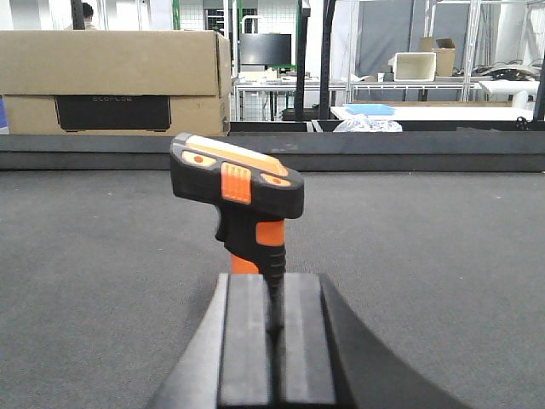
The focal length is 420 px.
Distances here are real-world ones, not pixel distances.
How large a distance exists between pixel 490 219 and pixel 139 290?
520mm

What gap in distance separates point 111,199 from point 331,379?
733 millimetres

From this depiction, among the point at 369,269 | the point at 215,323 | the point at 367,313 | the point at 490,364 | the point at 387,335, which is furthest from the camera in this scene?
the point at 369,269

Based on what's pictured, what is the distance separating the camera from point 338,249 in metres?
0.558

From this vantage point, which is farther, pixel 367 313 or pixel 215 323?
pixel 367 313

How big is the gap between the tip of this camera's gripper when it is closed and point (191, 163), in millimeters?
186

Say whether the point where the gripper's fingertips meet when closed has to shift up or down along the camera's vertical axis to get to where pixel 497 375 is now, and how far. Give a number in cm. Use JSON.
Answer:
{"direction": "down", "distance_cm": 11.5}

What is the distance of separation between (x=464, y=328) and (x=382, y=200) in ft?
1.191

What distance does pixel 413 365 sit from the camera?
34.9 cm

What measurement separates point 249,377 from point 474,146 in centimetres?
95.1

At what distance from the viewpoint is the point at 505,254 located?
53.9 centimetres

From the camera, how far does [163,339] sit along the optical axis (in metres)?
0.382

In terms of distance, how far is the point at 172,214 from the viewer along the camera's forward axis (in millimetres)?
681

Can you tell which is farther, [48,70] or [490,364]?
[48,70]

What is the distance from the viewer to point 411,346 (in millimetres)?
372

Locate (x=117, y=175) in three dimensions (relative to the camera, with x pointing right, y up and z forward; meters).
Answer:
(-0.331, 0.036, 0.907)

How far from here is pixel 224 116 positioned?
3.290 feet

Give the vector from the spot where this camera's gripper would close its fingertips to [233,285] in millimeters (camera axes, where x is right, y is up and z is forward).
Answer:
(-10, 6, -13)

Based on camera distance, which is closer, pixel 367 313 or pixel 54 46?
pixel 367 313

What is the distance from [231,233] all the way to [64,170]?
2.474ft

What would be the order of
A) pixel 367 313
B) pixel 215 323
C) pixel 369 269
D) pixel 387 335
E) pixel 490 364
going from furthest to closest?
pixel 369 269 > pixel 367 313 > pixel 387 335 > pixel 490 364 > pixel 215 323

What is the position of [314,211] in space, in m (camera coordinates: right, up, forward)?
(0.069, -0.033, 0.694)

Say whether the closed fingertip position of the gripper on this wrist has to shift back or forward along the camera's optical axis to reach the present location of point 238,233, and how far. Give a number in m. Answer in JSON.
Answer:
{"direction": "forward", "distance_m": 0.204}

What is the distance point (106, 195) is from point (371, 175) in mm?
528

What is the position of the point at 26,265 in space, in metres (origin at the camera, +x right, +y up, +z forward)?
(-0.298, -0.089, 0.516)

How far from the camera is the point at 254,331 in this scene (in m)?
0.091

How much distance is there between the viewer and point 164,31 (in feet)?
2.902
